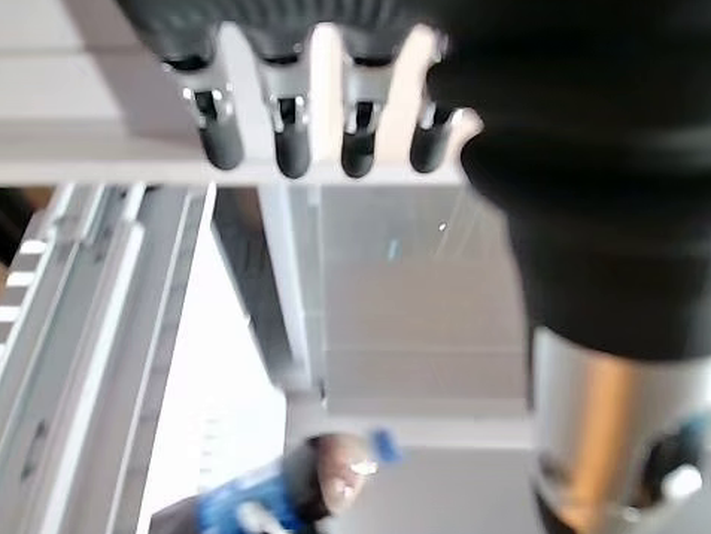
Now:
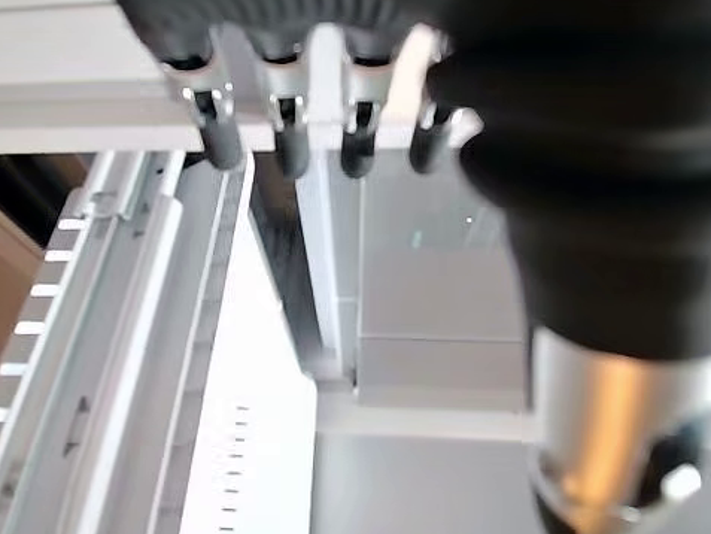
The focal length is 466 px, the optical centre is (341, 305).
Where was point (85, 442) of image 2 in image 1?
[42, 467]
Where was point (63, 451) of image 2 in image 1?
[21, 476]
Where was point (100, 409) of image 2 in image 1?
[57, 434]
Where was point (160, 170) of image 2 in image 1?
[123, 195]
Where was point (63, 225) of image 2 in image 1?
[24, 250]
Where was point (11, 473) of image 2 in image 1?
out of view
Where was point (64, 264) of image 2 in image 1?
[25, 289]
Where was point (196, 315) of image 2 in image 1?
[155, 339]
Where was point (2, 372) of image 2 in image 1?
out of view
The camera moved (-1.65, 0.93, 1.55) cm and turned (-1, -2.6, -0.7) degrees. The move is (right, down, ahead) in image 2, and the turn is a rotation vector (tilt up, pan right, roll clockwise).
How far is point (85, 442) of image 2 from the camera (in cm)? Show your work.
Match in image 1: (42, 467)
Lens distortion: small
With the camera's turn undone = (42, 467) rotated by (1, 2.6, 0.7) degrees = (71, 450)
Shift in x = 71 - 85 = -14 px
Pixels from centre = 71 - 341 = -270 px
Depth = (focal length × move right - pixels from centre × move ahead) / shift = (466 × (-1.65) - (-270) × 1.55) / (-14) = (-768.9 - (-418.5)) / (-14) = -350.4 / (-14) = 25.0 cm
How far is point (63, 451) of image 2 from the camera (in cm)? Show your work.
Match in image 1: (21, 476)
Lens distortion: small
With the camera's turn undone = (21, 476) rotated by (1, 2.6, 0.7) degrees = (51, 458)
Shift in x = 51 - 63 = -12 px
Pixels from centre = 51 - 341 = -290 px
Depth = (focal length × move right - pixels from centre × move ahead) / shift = (466 × (-1.65) - (-290) × 1.55) / (-12) = (-768.9 - (-449.5)) / (-12) = -319.4 / (-12) = 26.6 cm
